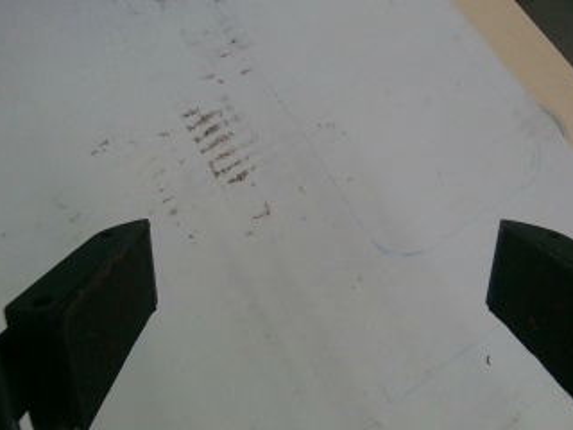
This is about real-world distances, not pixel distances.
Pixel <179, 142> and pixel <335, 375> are 8 inches apart.
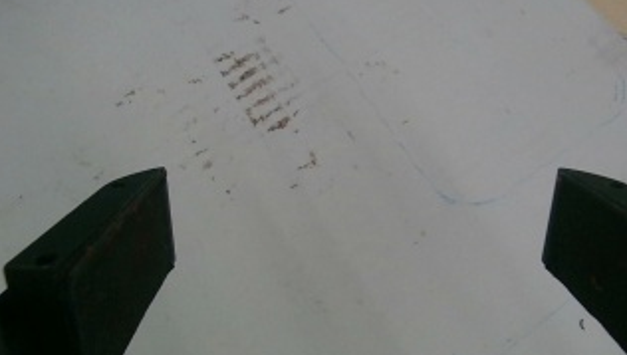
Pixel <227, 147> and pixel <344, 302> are 5 inches apart.
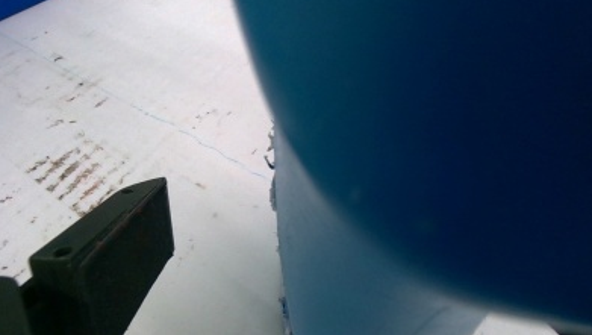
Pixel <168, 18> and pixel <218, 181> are 8 inches apart.
